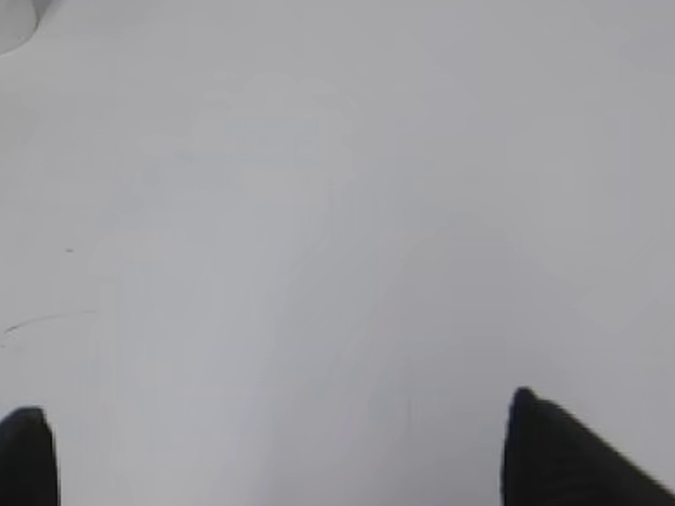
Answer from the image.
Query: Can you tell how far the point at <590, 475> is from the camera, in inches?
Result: 3.8 inches
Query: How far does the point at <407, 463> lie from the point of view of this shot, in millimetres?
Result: 351 millimetres
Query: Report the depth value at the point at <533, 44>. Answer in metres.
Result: 0.503 metres
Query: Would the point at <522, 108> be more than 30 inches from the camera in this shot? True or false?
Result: false
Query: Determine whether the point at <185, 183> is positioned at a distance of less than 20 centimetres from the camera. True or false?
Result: false
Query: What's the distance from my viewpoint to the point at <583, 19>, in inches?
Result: 20.3 inches
